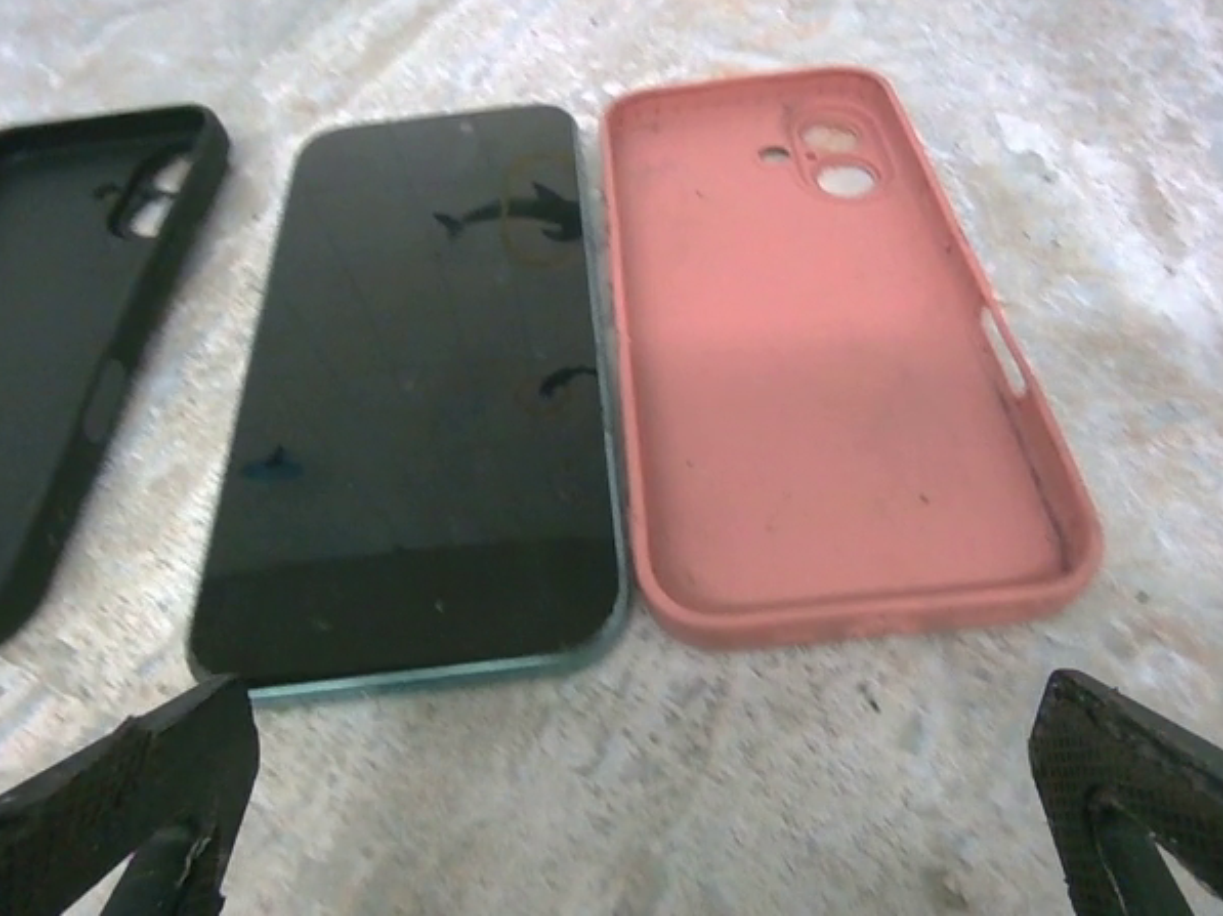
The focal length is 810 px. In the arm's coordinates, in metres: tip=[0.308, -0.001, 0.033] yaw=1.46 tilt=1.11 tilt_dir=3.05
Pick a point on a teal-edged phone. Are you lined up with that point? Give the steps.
Teal-edged phone: pixel (427, 394)
Where the gripper would land if lowered vertically: (652, 778)
Gap right in the picture: about -0.041 m
Gap up in the picture: about 0.066 m
Picture right, in the arm's axes = (cos(yaw), sin(yaw)) = (cos(1.46), sin(1.46)) = (0.111, 0.994)
Picture up, in the arm's axes = (-sin(yaw), cos(yaw)) = (-0.994, 0.111)
Move = gap right * picture right + gap up * picture up = -0.041 * (0.111, 0.994) + 0.066 * (-0.994, 0.111) = (-0.070, -0.033) m
Target = tip + move = (0.308, -0.001) + (-0.070, -0.033) = (0.238, -0.034) m
Distance to move = sqrt((-0.070)^2 + (-0.033)^2) = 0.077 m
Lined up (within 0.02 m)? 0.077 >= 0.02, so no
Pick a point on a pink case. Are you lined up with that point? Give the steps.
Pink case: pixel (836, 363)
Where the gripper would land if lowered vertically: (652, 778)
Gap right in the picture: about 0.039 m
Gap up in the picture: about 0.079 m
Picture right, in the arm's axes = (cos(yaw), sin(yaw)) = (cos(1.46), sin(1.46)) = (0.111, 0.994)
Picture up, in the arm's axes = (-sin(yaw), cos(yaw)) = (-0.994, 0.111)
Move = gap right * picture right + gap up * picture up = 0.039 * (0.111, 0.994) + 0.079 * (-0.994, 0.111) = (-0.074, 0.048) m
Target = tip + move = (0.308, -0.001) + (-0.074, 0.048) = (0.234, 0.047) m
Distance to move = sqrt((-0.074)^2 + 0.048^2) = 0.088 m
Lined up (within 0.02 m)? 0.088 >= 0.02, so no
